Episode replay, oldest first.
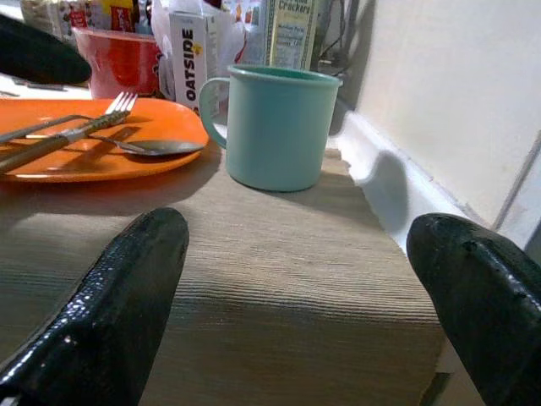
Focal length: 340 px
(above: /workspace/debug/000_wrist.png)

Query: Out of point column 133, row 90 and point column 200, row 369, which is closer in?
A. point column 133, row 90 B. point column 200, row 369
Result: B.
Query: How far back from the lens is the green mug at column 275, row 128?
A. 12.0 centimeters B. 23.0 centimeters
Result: B.
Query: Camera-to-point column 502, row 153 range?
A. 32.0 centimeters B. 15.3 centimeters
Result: B.
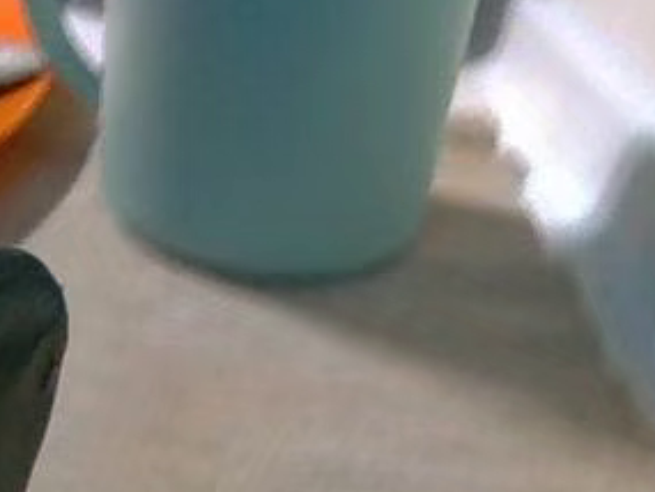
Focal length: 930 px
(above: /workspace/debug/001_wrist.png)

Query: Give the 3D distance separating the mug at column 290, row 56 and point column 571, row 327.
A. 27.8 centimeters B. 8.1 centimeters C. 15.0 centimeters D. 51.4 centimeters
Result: B.
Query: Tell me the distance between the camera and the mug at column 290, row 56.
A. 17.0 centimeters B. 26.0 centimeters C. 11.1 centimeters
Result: A.
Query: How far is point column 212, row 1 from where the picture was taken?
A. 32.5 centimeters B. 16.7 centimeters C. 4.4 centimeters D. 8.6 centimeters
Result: B.
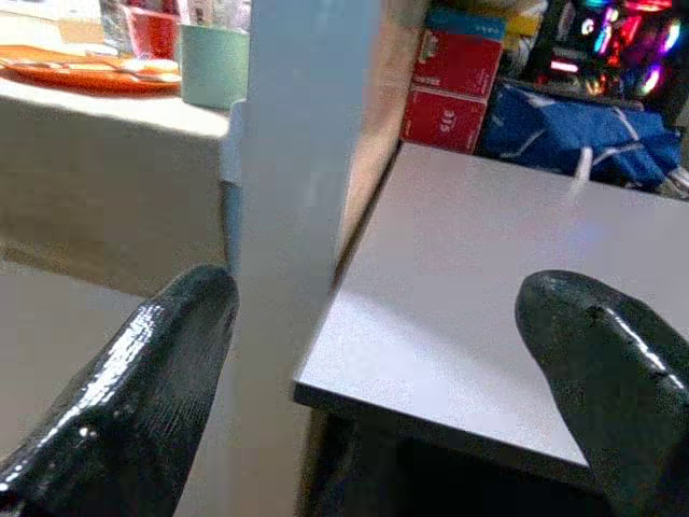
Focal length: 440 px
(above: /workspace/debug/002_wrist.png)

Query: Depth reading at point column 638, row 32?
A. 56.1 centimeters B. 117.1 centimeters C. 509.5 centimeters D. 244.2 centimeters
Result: B.
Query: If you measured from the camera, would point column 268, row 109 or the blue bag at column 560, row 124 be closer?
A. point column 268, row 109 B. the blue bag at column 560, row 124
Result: A.
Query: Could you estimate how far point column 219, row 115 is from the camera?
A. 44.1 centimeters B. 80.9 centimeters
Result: A.
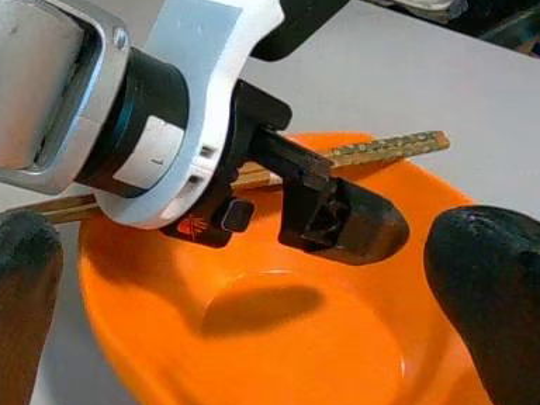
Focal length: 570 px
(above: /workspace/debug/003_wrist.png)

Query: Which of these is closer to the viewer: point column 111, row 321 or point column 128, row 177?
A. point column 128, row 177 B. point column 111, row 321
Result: A.
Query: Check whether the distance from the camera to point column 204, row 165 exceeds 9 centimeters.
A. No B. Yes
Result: B.
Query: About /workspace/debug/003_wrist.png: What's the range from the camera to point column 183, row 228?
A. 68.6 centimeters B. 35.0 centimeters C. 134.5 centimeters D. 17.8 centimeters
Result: D.
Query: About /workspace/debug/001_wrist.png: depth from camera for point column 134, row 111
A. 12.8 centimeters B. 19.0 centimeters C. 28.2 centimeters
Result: B.
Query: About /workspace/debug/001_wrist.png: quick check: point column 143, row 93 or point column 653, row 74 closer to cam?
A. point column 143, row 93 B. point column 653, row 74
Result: A.
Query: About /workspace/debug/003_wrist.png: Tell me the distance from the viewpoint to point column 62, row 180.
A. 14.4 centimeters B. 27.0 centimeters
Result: A.
